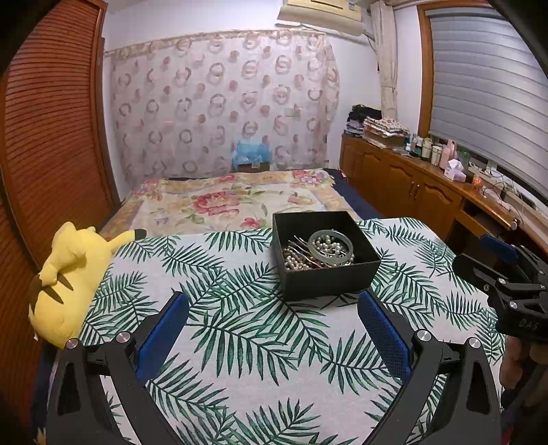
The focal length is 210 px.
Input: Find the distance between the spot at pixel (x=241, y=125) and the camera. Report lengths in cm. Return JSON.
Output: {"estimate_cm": 183.1}
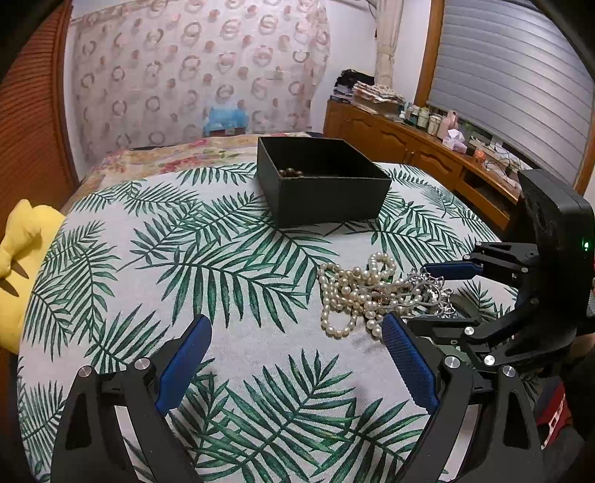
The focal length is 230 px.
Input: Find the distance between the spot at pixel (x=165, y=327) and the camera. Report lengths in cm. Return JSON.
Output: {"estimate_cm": 13.7}
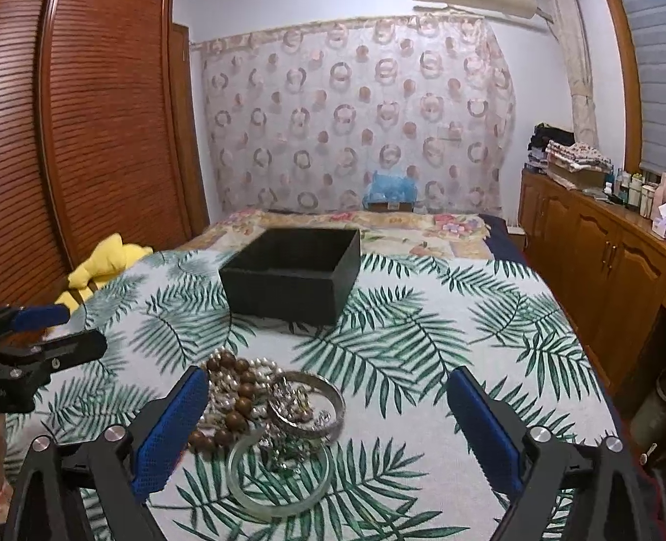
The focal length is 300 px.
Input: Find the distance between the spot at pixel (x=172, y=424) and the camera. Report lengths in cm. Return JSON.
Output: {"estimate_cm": 7.6}
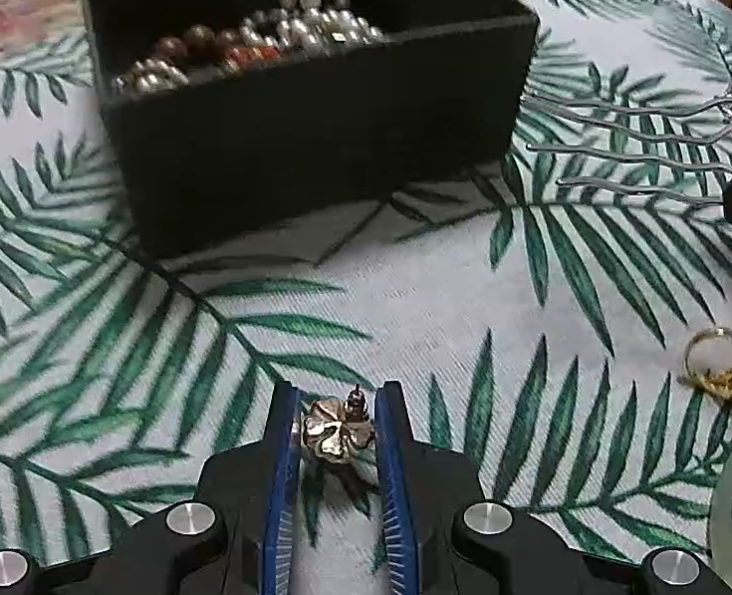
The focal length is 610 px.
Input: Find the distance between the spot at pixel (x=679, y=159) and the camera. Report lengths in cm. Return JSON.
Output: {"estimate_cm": 21.7}
